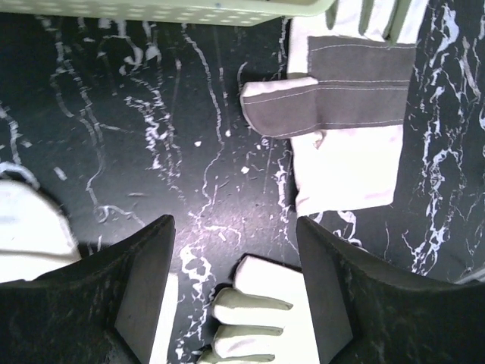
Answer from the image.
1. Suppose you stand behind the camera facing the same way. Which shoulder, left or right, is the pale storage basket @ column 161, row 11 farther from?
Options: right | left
right
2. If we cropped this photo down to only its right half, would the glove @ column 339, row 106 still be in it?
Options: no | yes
yes
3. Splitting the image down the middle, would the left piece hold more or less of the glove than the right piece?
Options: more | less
less
